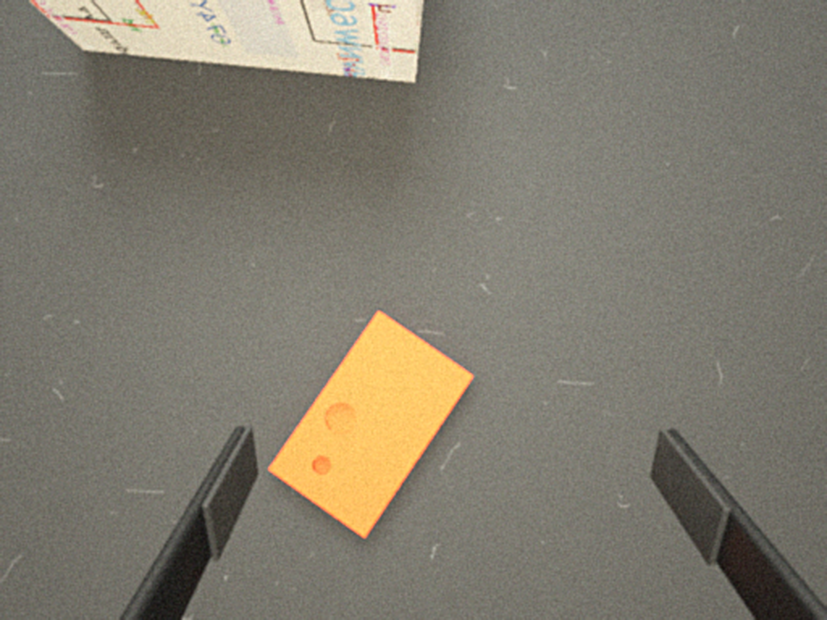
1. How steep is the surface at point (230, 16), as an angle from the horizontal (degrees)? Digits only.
90
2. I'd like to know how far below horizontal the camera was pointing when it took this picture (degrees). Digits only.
86
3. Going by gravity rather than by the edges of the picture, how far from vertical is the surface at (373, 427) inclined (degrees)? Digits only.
90
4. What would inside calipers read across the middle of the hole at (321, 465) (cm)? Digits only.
1
